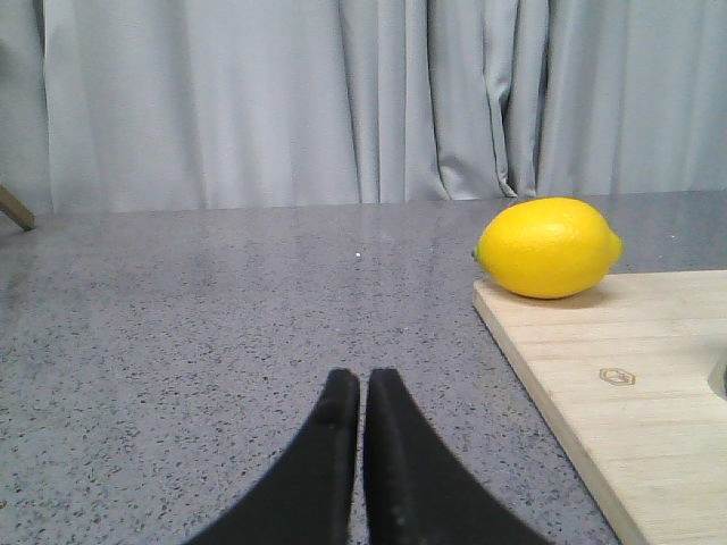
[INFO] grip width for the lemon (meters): 0.074
